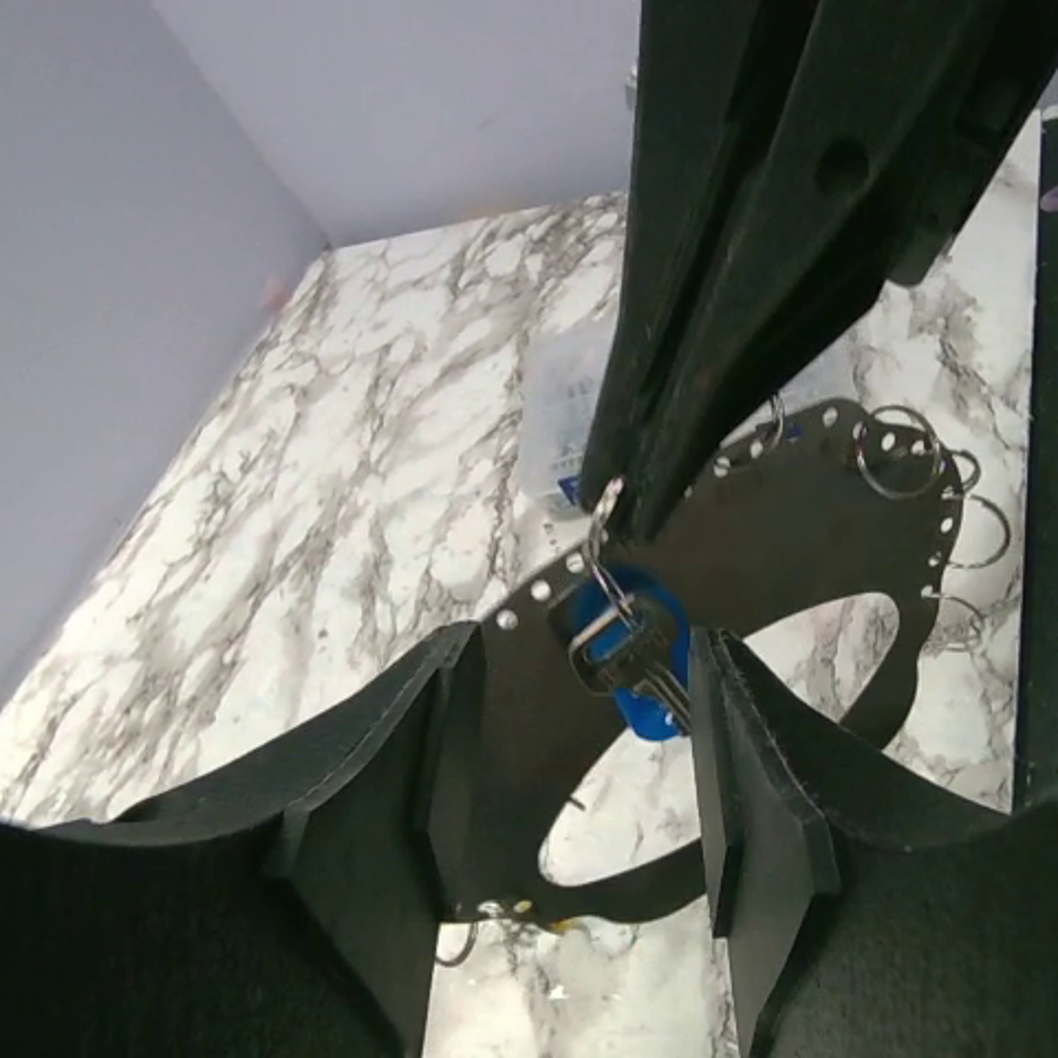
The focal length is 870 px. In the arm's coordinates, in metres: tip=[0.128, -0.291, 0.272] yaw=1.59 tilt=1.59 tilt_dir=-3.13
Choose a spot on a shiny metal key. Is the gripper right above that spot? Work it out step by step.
Shiny metal key: at (633, 666)
Going straight down, the gripper lands at: (859, 999)
Gap right in the image ≈ -0.006 m
Gap up in the image ≈ 0.020 m
Image right, in the arm's axes = (cos(yaw), sin(yaw)) = (cos(1.59), sin(1.59)) = (-0.019, 1.000)
Image up, in the arm's axes = (-sin(yaw), cos(yaw)) = (-1.000, -0.019)
Move = gap right * image right + gap up * image up = -0.006 * (-0.019, 1.000) + 0.020 * (-1.000, -0.019) = (-0.020, -0.006) m
Goal = tip + move = (0.128, -0.291) + (-0.020, -0.006) = (0.108, -0.297) m
Distance to move = sqrt((-0.020)^2 + (-0.006)^2) = 0.021 m
Lined up (within 0.02 m)? 0.021 >= 0.02, so no
